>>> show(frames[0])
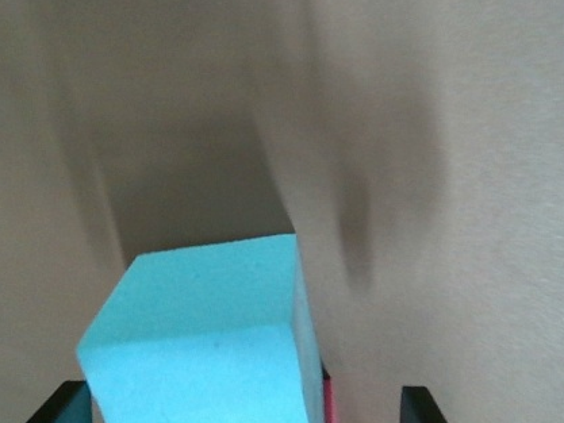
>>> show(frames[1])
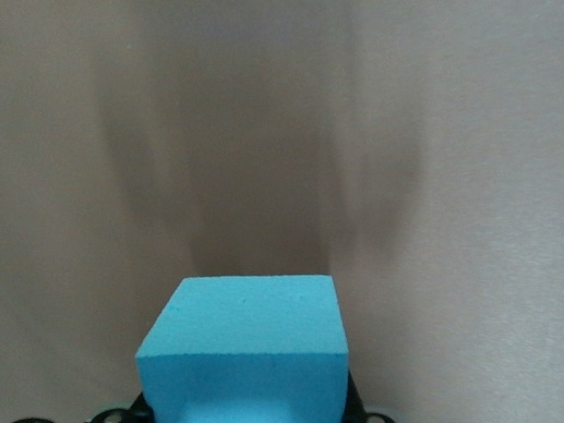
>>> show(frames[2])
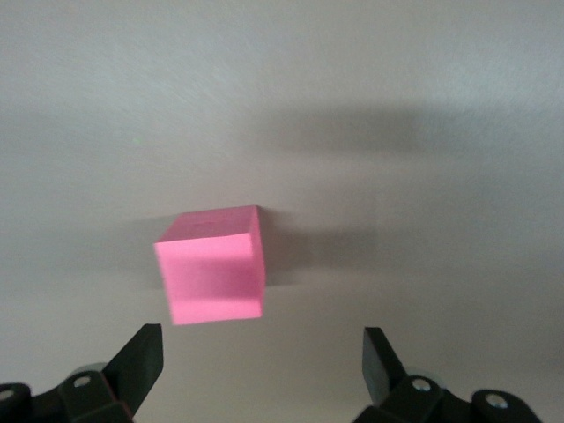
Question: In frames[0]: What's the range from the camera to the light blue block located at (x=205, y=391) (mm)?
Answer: 134

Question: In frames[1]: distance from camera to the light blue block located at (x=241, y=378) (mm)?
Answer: 114

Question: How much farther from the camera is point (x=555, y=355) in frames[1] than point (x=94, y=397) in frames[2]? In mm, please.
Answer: 81

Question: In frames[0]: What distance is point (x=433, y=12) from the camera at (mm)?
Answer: 150

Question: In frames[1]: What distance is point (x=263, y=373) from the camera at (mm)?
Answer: 113

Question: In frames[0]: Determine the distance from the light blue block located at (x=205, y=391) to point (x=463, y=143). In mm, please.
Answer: 105

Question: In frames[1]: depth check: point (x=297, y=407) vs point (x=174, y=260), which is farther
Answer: point (x=174, y=260)

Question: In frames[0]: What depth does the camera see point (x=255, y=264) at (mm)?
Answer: 166

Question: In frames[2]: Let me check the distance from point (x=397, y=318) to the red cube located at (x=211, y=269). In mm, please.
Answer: 172

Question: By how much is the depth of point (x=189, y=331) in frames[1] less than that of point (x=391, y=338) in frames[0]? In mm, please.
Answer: 68

